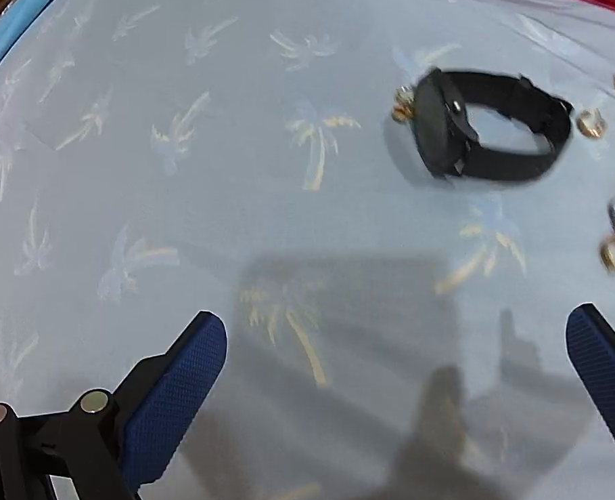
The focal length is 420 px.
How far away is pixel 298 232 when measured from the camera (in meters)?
0.20

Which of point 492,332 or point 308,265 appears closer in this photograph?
point 492,332

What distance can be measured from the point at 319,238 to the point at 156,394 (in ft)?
0.40

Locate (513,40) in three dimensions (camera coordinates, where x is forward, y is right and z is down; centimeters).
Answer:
(22.1, 13.0, -13.5)

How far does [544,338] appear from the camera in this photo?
152 mm

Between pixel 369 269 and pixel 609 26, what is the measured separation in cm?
26.3

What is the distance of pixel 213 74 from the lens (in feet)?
0.83

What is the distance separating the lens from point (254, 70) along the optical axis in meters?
0.25

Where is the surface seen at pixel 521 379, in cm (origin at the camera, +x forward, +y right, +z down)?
(14.8, 8.4, 5.6)

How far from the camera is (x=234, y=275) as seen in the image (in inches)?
7.56

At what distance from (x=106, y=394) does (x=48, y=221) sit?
7.83 inches

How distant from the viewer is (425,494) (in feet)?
0.46

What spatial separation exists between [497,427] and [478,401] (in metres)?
0.01

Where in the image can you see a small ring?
[590,123]

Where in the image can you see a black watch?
(487, 135)

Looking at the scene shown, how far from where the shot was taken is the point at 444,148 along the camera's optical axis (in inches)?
6.73

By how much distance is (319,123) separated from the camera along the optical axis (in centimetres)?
22.0
